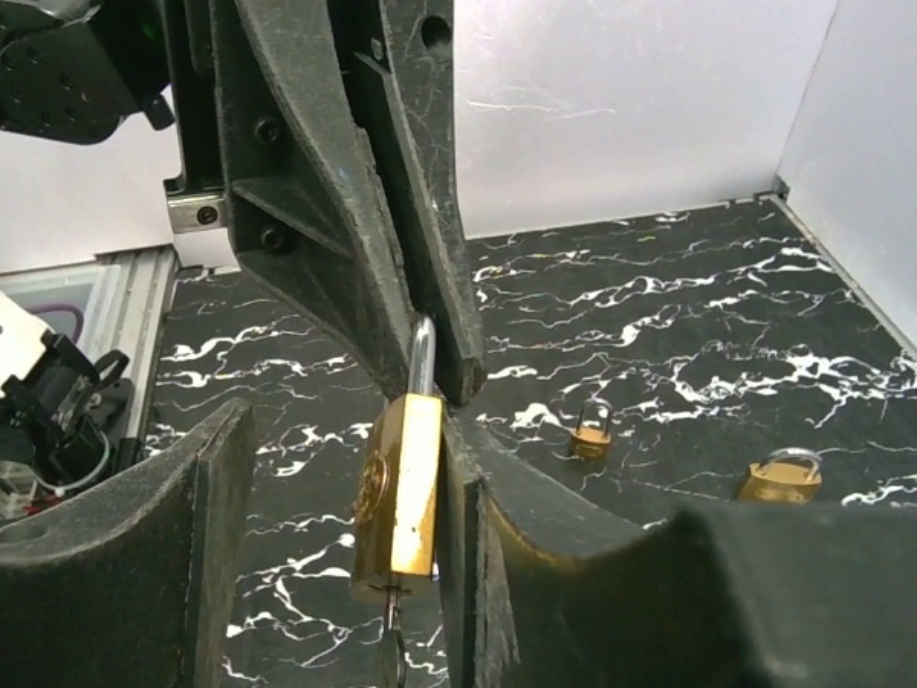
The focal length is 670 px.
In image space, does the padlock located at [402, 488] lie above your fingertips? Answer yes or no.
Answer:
No
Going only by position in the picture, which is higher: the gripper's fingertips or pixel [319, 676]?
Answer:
The gripper's fingertips
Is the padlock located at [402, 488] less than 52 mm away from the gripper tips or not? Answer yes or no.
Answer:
Yes
